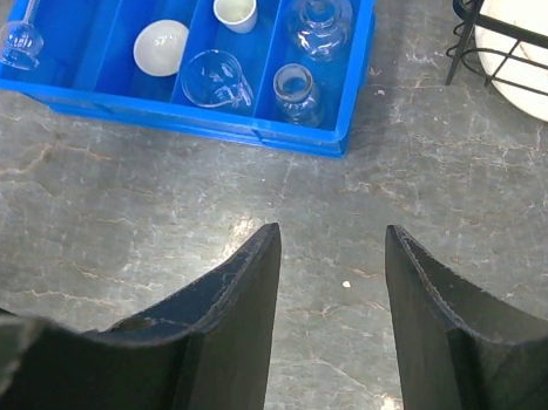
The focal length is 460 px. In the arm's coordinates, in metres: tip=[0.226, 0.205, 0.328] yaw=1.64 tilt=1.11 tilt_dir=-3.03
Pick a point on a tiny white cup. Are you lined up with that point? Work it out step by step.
Tiny white cup: pixel (235, 6)
Where the gripper would land if lowered straight down: (361, 269)
Error right in the image: about -0.128 m
Error up in the image: about 0.274 m
Image right, in the arm's axes = (cos(yaw), sin(yaw)) = (cos(1.64), sin(1.64)) = (-0.069, 0.998)
Image up, in the arm's axes = (-sin(yaw), cos(yaw)) = (-0.998, -0.069)
Move = error right * image right + error up * image up = -0.128 * (-0.069, 0.998) + 0.274 * (-0.998, -0.069) = (-0.265, -0.147) m
New position = tip + move = (0.226, 0.205) + (-0.265, -0.147) = (-0.039, 0.058) m
Length of the move = sqrt((-0.265)^2 + (-0.147)^2) = 0.303 m
Lined up (within 0.02 m)? 0.303 >= 0.02, so no
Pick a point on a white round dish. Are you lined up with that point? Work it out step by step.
White round dish: pixel (161, 41)
Where the gripper would land if lowered straight down: (361, 269)
Error right in the image: about -0.209 m
Error up in the image: about 0.239 m
Image right, in the arm's axes = (cos(yaw), sin(yaw)) = (cos(1.64), sin(1.64)) = (-0.069, 0.998)
Image up, in the arm's axes = (-sin(yaw), cos(yaw)) = (-0.998, -0.069)
Move = error right * image right + error up * image up = -0.209 * (-0.069, 0.998) + 0.239 * (-0.998, -0.069) = (-0.224, -0.225) m
New position = tip + move = (0.226, 0.205) + (-0.224, -0.225) = (0.002, -0.020) m
Length of the move = sqrt((-0.224)^2 + (-0.225)^2) = 0.317 m
Lined up (within 0.02 m)? 0.317 >= 0.02, so no
